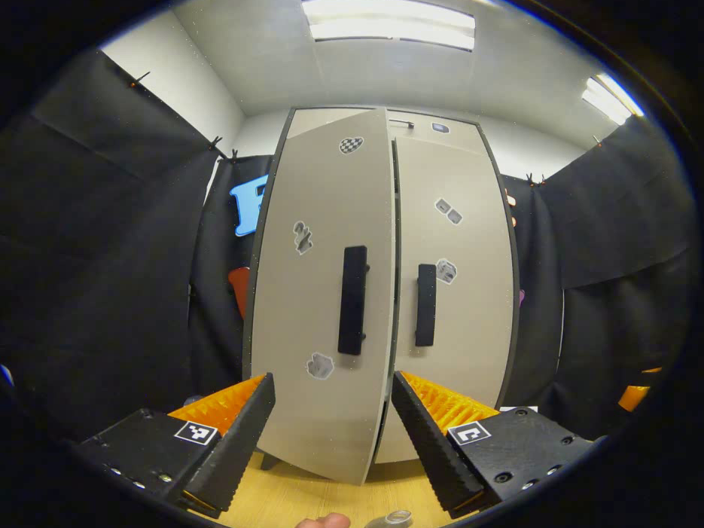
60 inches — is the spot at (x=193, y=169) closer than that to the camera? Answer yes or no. yes
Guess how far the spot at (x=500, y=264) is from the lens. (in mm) 394 millimetres
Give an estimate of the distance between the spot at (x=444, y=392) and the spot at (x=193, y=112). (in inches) 74.1 inches
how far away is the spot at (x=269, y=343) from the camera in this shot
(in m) 0.368 metres
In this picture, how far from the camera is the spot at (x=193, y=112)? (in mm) 1026 millimetres
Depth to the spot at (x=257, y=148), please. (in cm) 159.8 centimetres
